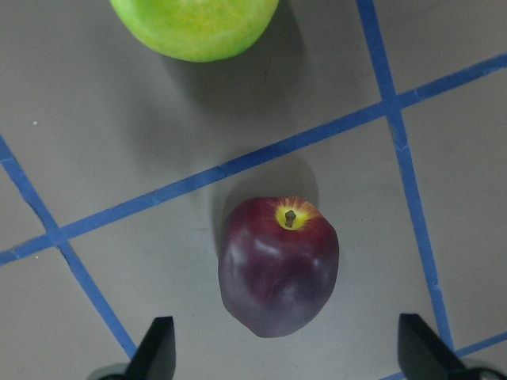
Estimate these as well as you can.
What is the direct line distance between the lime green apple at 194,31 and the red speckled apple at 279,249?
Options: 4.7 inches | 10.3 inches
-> 4.7 inches
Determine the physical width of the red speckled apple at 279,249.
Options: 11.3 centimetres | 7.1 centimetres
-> 7.1 centimetres
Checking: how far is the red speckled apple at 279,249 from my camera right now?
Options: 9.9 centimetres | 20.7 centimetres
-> 20.7 centimetres
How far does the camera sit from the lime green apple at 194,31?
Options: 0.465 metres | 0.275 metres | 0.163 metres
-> 0.163 metres
